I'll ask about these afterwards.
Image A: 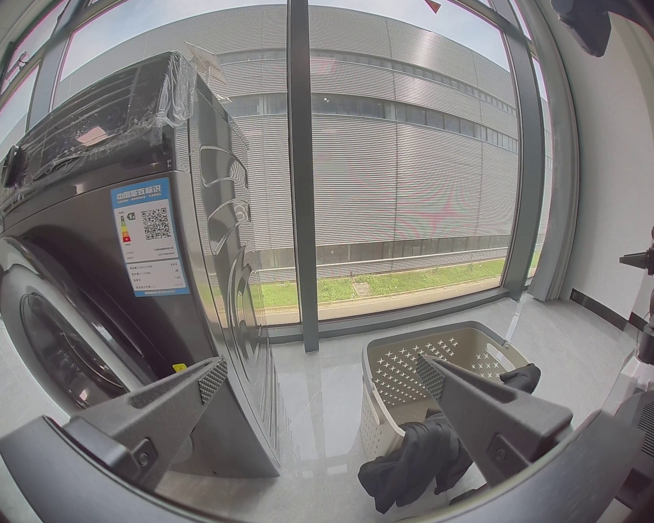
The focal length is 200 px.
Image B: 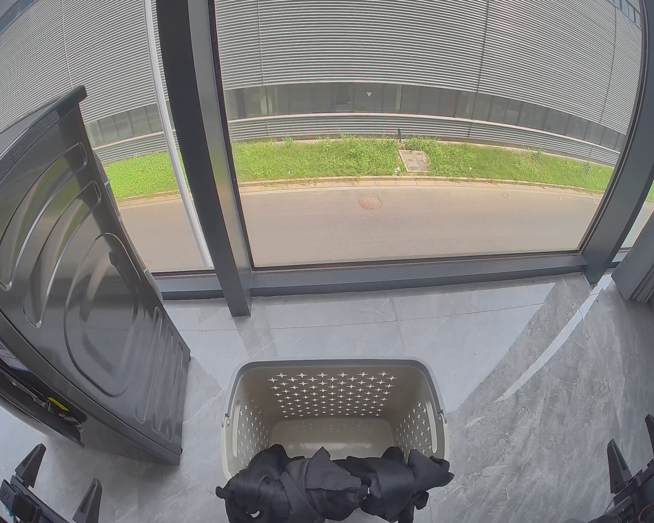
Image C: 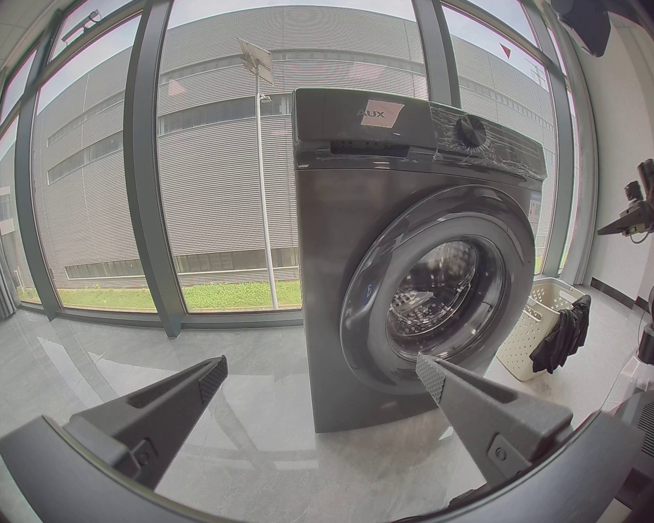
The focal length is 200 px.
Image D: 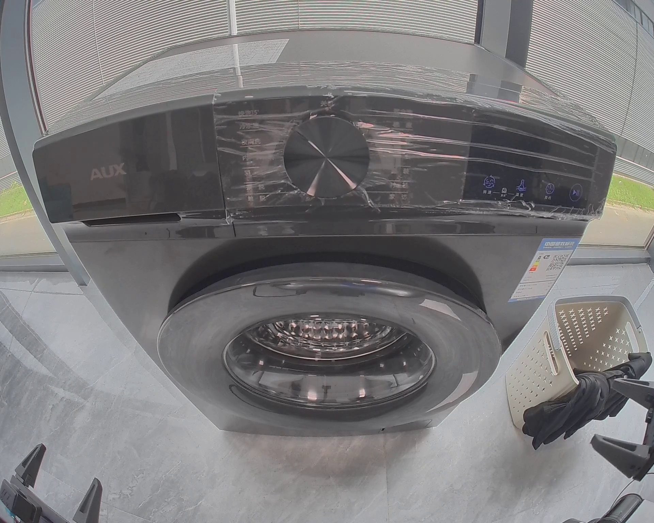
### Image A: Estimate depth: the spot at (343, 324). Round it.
That's 1.01 m.

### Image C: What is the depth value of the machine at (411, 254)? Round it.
Roughly 0.30 m from the viewpoint.

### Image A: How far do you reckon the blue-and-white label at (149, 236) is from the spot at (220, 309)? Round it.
Best guess: 0.12 m.

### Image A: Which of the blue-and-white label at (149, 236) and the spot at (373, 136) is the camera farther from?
The spot at (373, 136) is more distant.

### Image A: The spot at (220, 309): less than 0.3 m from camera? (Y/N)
Y

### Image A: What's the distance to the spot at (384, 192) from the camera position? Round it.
The spot at (384, 192) sits about 0.86 m away.

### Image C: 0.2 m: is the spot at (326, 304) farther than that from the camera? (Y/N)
Y

